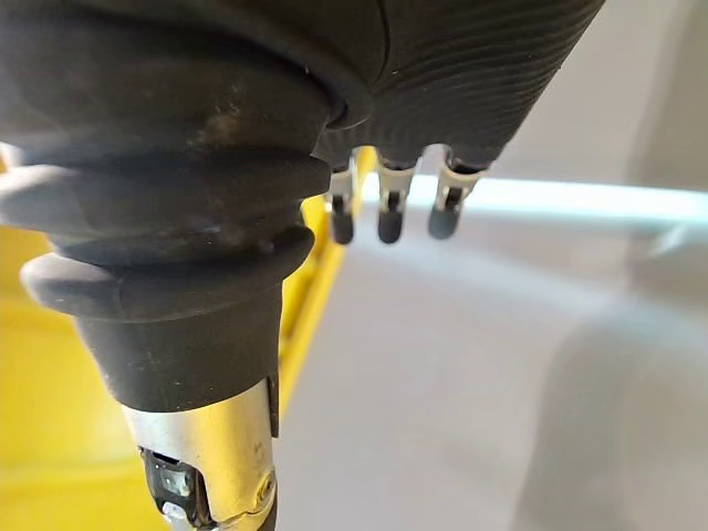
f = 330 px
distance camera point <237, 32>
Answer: approximately 43 millimeters
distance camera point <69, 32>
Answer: approximately 35 millimeters
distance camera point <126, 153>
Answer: approximately 45 millimeters
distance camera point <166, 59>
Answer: approximately 40 millimeters
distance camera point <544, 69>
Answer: approximately 67 millimeters
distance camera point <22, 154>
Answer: approximately 46 millimeters
